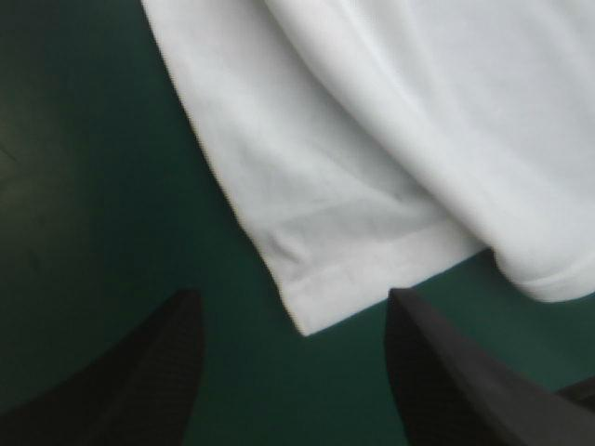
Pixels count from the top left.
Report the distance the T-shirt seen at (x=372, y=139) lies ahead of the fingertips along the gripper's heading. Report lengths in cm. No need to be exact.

7

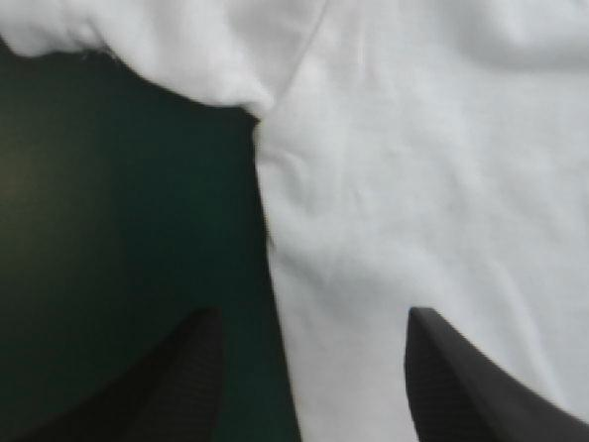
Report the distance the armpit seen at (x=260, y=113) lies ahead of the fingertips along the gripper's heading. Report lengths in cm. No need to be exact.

3

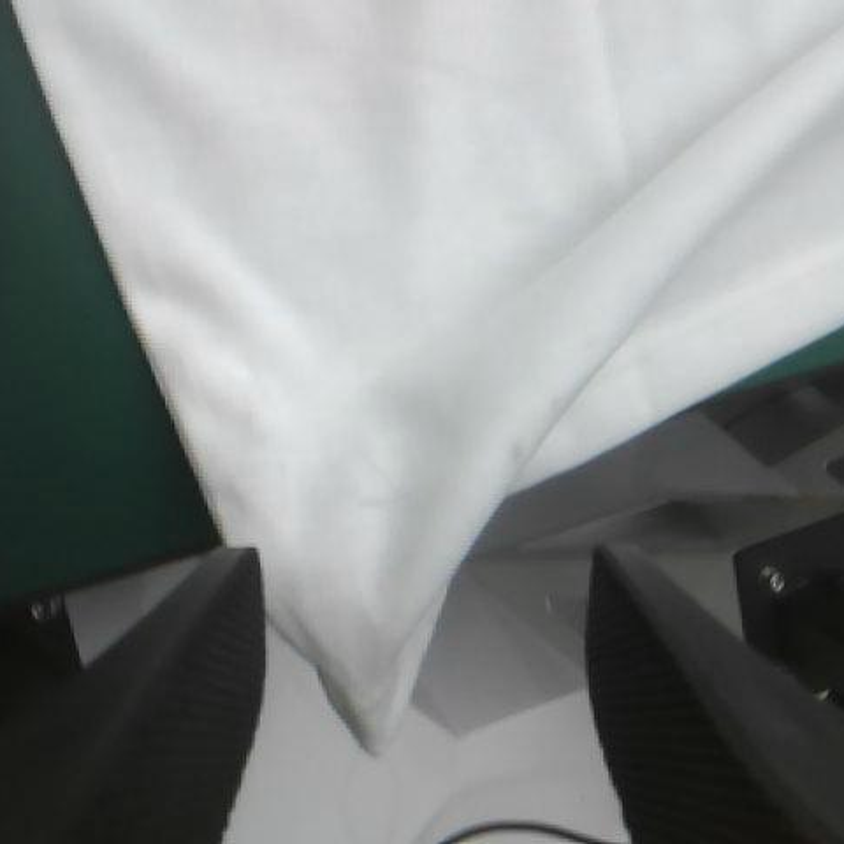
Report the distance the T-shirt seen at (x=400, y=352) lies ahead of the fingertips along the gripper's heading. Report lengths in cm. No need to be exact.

10

